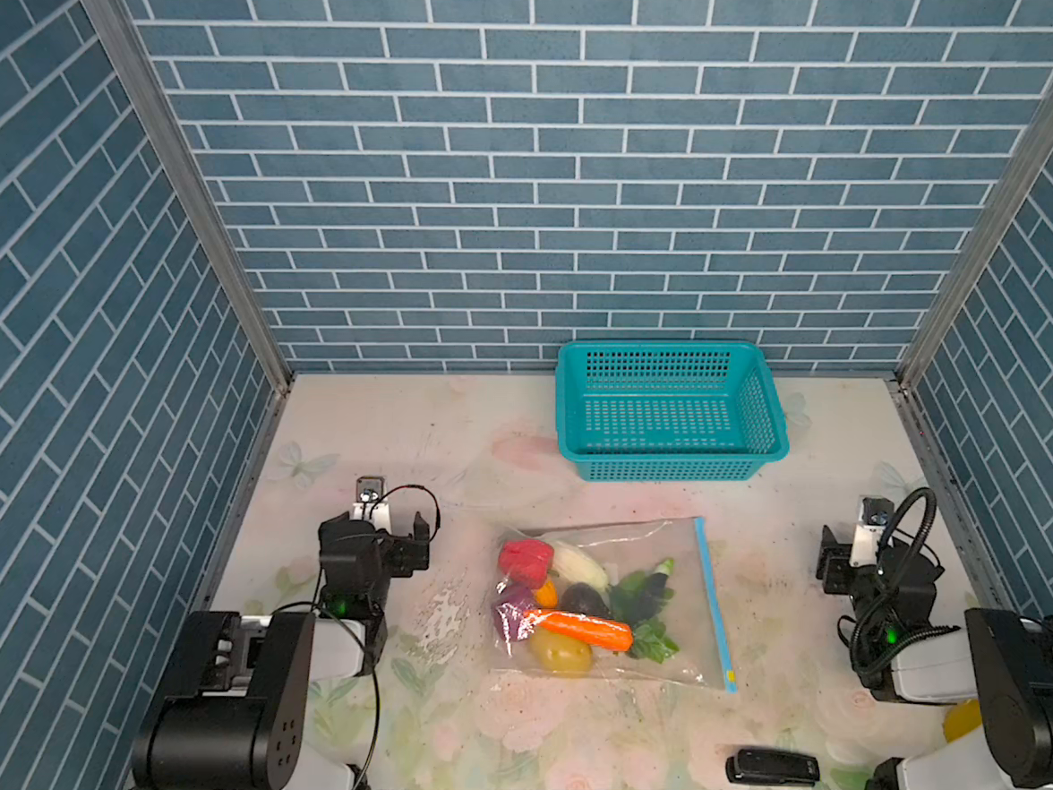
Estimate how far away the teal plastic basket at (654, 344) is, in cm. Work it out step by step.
Edge pixels: (555, 349), (754, 339)
Real size: about 34.3 cm
Apparent size = sqrt((754 - 555)^2 + (349 - 339)^2) = 199 px
Focal length: about 660 px
Distance from the camera = focal length * real size / apparent size = 660 * 34.3 / 199 = 113.8 cm
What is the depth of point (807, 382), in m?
1.243
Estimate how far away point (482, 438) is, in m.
1.142
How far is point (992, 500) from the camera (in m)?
1.039
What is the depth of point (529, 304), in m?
1.149
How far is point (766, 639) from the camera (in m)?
0.921
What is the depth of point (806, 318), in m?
1.179
